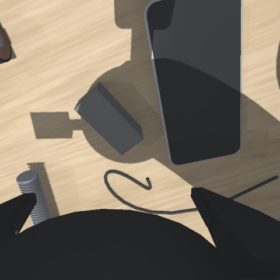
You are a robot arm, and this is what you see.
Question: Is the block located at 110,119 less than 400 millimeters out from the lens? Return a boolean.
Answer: true

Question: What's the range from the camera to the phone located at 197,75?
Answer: approximately 185 millimeters

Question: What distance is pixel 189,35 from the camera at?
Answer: approximately 170 millimeters

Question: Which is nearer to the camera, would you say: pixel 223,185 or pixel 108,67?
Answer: pixel 108,67

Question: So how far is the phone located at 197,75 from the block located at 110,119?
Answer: approximately 81 millimeters

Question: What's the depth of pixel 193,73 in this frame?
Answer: approximately 184 millimeters

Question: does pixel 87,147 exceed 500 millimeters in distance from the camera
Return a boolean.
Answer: false

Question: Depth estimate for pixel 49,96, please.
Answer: approximately 191 millimeters

